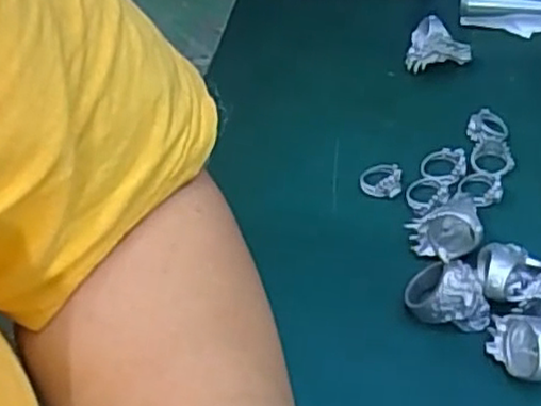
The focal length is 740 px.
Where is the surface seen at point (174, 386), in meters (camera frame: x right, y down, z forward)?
(-0.028, 0.056, 0.236)

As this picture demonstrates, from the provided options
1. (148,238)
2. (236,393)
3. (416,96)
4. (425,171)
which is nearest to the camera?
(236,393)

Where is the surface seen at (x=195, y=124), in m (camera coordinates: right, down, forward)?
(-0.026, -0.029, 0.276)

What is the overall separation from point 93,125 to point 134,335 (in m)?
0.07

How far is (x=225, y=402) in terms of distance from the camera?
0.762 ft

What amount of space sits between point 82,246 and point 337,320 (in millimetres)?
122

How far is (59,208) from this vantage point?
223mm

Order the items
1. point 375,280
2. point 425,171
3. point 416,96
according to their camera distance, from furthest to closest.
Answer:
1. point 416,96
2. point 425,171
3. point 375,280

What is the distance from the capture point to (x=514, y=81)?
43.5 cm

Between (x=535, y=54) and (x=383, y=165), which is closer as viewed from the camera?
(x=383, y=165)

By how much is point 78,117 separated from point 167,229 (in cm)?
6.4

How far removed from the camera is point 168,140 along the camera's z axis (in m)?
0.26

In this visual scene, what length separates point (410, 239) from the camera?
1.123 feet

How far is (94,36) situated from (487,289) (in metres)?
0.18

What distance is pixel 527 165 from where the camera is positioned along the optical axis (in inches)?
14.88

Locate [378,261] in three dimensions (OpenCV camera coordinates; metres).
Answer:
(0.051, 0.027, 0.343)

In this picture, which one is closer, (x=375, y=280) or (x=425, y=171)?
(x=375, y=280)

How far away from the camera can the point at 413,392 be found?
0.30 m

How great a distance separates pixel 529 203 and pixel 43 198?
235 millimetres

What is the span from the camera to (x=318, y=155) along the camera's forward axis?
0.40 m

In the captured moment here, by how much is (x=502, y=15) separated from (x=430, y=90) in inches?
3.12

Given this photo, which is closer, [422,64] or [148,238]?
[148,238]

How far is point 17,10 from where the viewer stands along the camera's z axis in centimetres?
19.7
